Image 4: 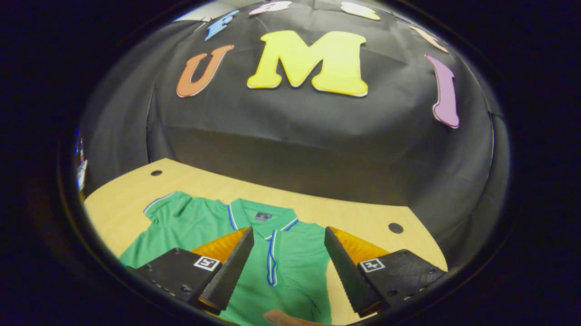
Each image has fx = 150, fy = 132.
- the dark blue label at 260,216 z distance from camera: 327 mm
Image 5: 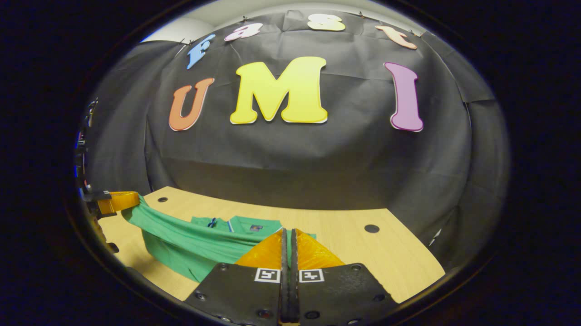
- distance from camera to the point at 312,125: 455 mm
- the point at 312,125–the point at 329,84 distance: 187 mm
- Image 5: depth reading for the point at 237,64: 471 mm
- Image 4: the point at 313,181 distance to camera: 444 mm
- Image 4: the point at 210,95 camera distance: 413 mm
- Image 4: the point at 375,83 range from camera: 295 mm
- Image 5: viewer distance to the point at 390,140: 406 mm
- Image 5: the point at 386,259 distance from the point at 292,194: 412 mm
